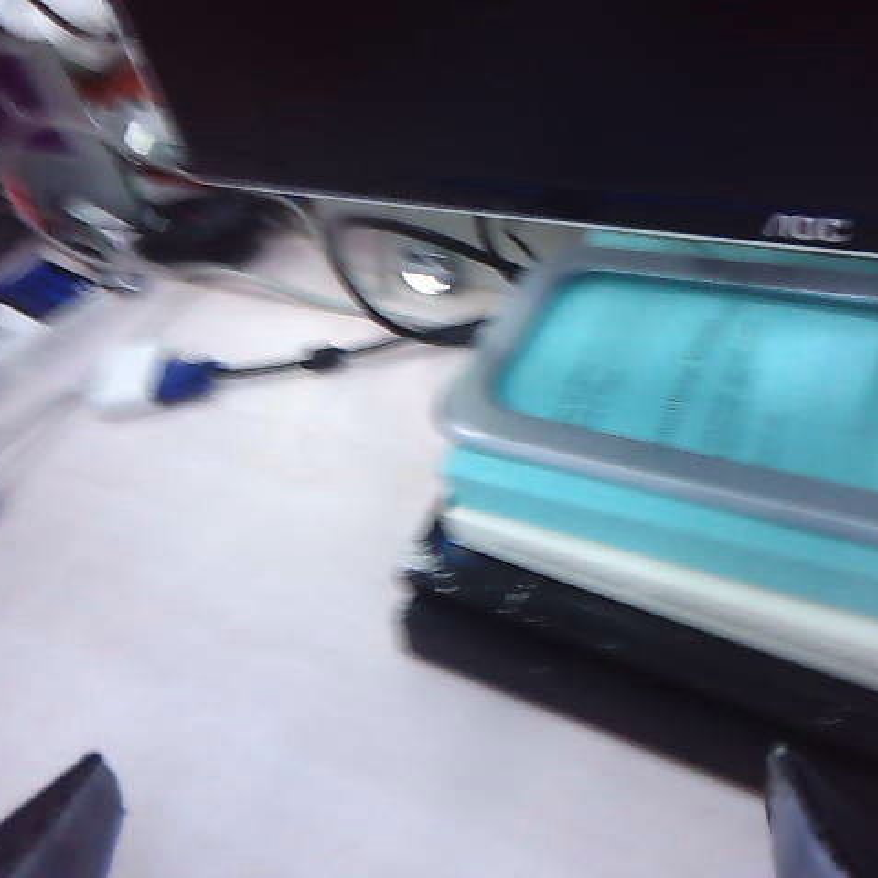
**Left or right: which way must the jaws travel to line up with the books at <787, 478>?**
right

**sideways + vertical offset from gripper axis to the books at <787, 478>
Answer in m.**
0.101 m to the right, 0.091 m down

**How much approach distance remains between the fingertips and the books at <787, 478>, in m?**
approximately 0.193 m

